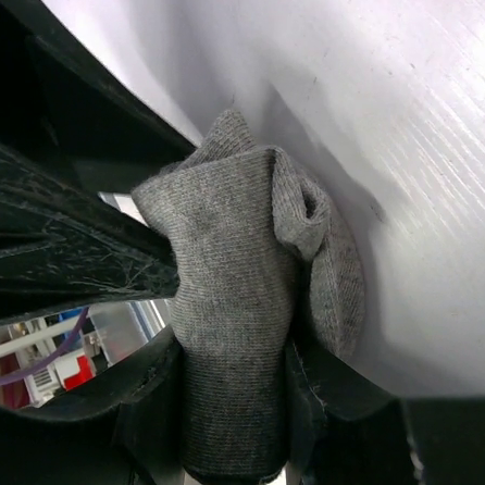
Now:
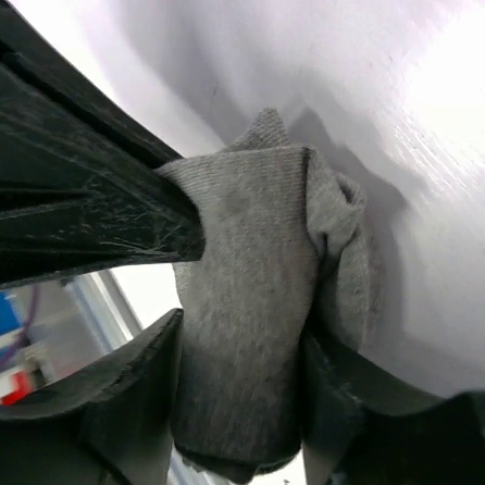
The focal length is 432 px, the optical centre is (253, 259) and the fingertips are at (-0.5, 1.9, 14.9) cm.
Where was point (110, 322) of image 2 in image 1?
[150, 316]
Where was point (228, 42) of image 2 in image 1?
[230, 38]
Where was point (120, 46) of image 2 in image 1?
[132, 43]
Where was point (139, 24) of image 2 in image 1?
[144, 22]
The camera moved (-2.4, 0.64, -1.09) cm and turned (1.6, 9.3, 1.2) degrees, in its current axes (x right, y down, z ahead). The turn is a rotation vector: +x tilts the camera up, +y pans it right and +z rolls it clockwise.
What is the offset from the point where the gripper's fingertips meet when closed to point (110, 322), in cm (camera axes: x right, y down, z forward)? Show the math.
In image 1: (150, 316)
Lens distortion: small
Without the rotation = (150, 316) rotated by (-1.6, -9.3, -1.2) degrees = (73, 335)
Shift in x = 73 − 110 = -37 px
Pixels from centre = 73 − 253 = -180 px
Depth = (focal length × move right − pixels from centre × move ahead) ÷ shift = (432 × (-2.4) − (-180) × (-1.09)) ÷ (-37) = (-1036.8 − 196.2) ÷ (-37) = -1233 ÷ (-37) = 33.3 cm
Right of the camera = (x − centre x) × depth ÷ focal length = (110 − 253) × 33.3 ÷ 432 = -11.0 cm
Down from the camera = (y − centre y) × depth ÷ focal length = (322 − 259) × 33.3 ÷ 432 = 4.9 cm
From the fingertips = (right, down, depth) − fingertips = (-11.0, 4.9, 33.3) − (-0.5, 1.9, 14.9) = (-10.5, 3.0, 18.4) cm
Between the fingers? no
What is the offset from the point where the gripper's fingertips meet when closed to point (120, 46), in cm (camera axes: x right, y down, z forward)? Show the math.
In image 1: (132, 43)
Lens distortion: small
Without the rotation = (132, 43) rotated by (-1.6, -9.3, -1.2) degrees = (50, 48)
Shift in x = 50 − 120 = -70 px
Pixels from centre = 50 − 253 = -203 px
Depth = (focal length × move right − pixels from centre × move ahead) ÷ shift = (432 × (-2.4) − (-203) × (-1.09)) ÷ (-70) = (-1036.8 − 221.27) ÷ (-70) = -1258.07 ÷ (-70) = 18.0 cm
Right of the camera = (x − centre x) × depth ÷ focal length = (120 − 253) × 18.0 ÷ 432 = -5.5 cm
Down from the camera = (y − centre y) × depth ÷ focal length = (46 − 259) × 18.0 ÷ 432 = -8.9 cm
From the fingertips = (right, down, depth) − fingertips = (-5.5, -8.9, 18.0) − (-0.5, 1.9, 14.9) = (-5.0, -10.8, 3.1) cm
Between the fingers? no
